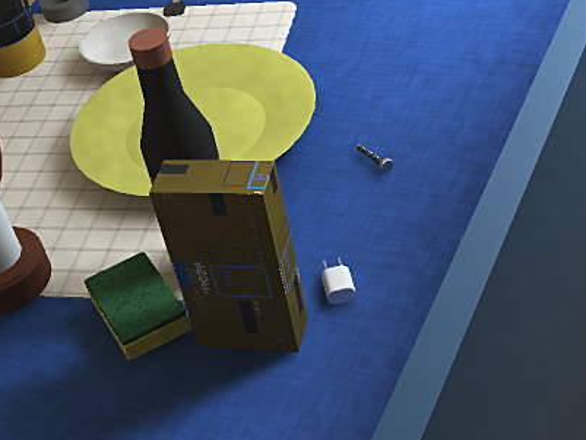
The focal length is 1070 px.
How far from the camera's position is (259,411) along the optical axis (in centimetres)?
81.8

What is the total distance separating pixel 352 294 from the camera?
0.89 meters

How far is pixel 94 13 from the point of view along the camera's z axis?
4.332 feet

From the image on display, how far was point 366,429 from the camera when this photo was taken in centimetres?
79.1

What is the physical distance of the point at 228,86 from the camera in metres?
1.15

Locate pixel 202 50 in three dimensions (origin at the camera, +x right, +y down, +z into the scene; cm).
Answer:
(-9.9, -18.5, 117.6)

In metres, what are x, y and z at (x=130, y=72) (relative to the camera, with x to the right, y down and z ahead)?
(-0.177, -0.160, 1.165)

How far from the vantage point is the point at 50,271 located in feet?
3.17

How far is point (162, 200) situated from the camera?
2.531 ft

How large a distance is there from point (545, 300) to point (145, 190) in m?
0.45

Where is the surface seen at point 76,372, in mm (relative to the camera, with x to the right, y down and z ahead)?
(-181, 127, 879)

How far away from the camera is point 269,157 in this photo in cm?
101.7

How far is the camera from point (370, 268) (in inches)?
36.11
